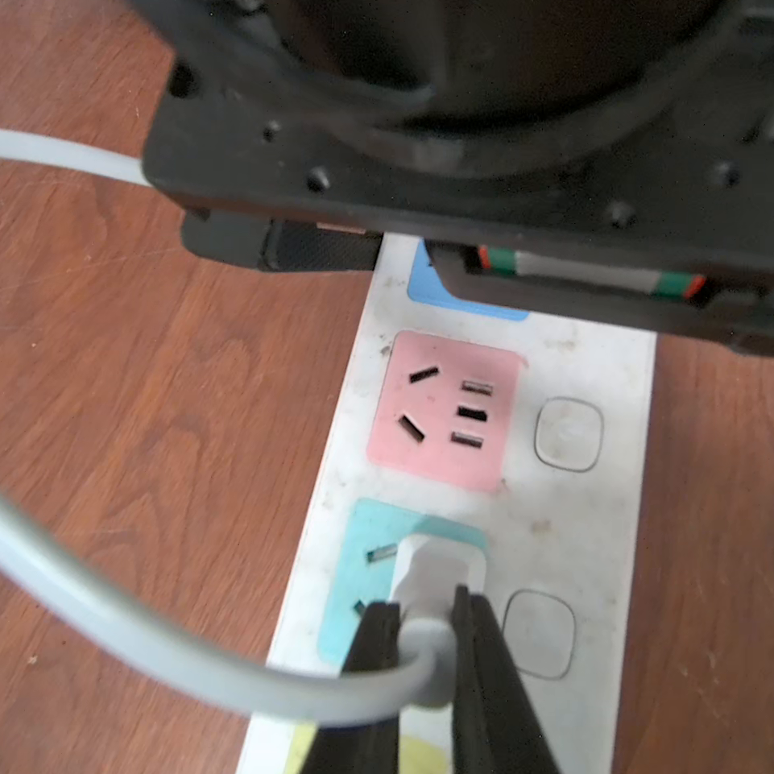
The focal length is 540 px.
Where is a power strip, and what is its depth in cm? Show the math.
Position in the image: (555, 528)
Edge pixels: (318, 475), (633, 562)
Apparent span = sqrt((633 - 318)**2 + (562 - 475)**2) = 327 px
Physical span ~ 7.7 cm
Depth = focal length * physical span / apparent span = 540 * 7.7 / 327 = 12.7 cm
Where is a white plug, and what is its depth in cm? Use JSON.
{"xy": [426, 609], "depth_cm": 8.7}
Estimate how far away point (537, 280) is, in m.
0.081
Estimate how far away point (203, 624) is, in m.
0.160
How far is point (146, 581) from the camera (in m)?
0.167
